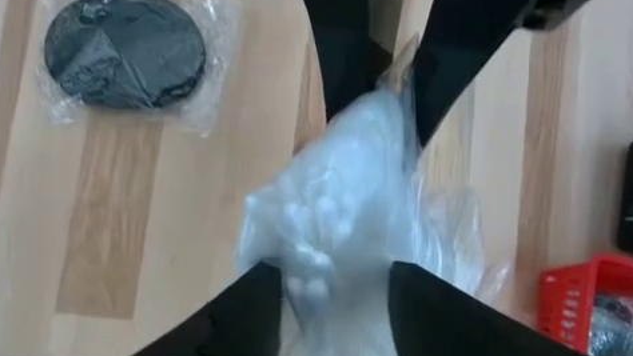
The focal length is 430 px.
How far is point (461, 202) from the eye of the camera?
320 millimetres

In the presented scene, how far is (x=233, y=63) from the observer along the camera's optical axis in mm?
296

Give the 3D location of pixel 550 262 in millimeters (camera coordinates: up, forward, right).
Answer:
(-63, 329, 176)

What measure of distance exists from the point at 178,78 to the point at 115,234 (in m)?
0.106

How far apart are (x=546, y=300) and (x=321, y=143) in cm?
27.4

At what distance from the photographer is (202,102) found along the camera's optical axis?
28.8cm

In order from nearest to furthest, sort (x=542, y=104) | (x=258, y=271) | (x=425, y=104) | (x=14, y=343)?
(x=258, y=271)
(x=425, y=104)
(x=14, y=343)
(x=542, y=104)

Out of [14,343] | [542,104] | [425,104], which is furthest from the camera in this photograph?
[542,104]

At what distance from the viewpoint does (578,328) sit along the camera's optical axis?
10.66 inches

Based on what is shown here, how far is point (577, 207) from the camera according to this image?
0.340 m

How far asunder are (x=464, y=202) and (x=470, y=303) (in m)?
0.254

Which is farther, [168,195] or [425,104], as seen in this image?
[168,195]

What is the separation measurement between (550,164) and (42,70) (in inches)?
14.37

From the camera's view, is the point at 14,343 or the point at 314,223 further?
the point at 14,343

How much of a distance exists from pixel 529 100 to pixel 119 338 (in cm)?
33.8

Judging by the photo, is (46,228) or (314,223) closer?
(314,223)

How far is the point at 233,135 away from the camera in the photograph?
0.951ft

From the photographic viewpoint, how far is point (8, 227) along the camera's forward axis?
25.2 cm

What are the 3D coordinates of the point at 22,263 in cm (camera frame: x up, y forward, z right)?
(-5.2, 25.1, -17.9)

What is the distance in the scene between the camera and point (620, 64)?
0.366m

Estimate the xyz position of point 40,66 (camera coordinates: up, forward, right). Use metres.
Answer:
(0.071, 0.269, -0.175)

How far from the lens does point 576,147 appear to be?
34.7 cm
